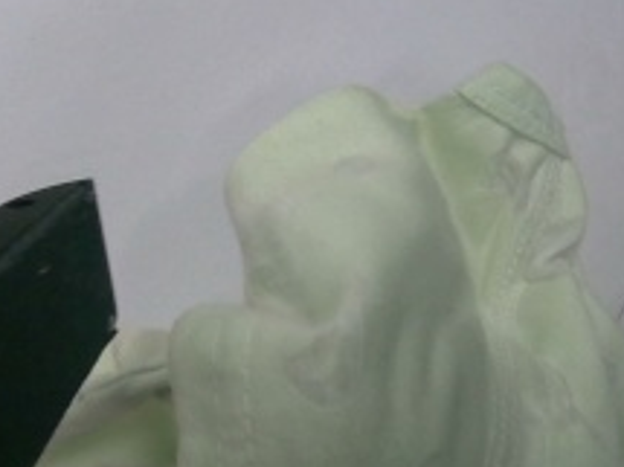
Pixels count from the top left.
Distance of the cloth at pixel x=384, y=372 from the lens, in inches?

3.4in or so.

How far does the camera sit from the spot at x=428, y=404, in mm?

Its depth is about 89mm.

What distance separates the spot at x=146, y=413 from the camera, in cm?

Approximately 11.7cm.

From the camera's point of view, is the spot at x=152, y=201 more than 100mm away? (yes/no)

yes

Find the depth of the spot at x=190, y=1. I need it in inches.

Estimated at 7.3in.

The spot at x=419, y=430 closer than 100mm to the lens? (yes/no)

yes

